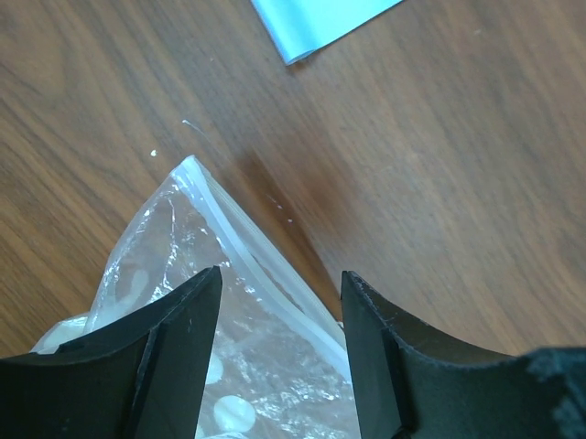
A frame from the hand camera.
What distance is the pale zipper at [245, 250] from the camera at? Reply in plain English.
Along the camera's viewing axis, the pale zipper at [245, 250] is 165mm out.
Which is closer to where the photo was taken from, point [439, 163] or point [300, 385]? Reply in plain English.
Comparing point [439, 163] and point [300, 385], the smaller distance from the camera belongs to point [439, 163].
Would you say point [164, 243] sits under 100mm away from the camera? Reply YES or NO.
NO.
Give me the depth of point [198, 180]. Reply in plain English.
The depth at point [198, 180] is 157mm.
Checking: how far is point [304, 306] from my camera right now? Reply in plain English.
Seen from the camera, point [304, 306] lies at a depth of 191mm.
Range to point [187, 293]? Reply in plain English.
Relative to the camera, point [187, 293] sits at a depth of 114mm.
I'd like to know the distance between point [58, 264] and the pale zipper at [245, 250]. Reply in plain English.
Taking depth into account, point [58, 264] and the pale zipper at [245, 250] are 140mm apart.
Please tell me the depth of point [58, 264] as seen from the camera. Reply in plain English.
Point [58, 264] lies at roughly 223mm from the camera.
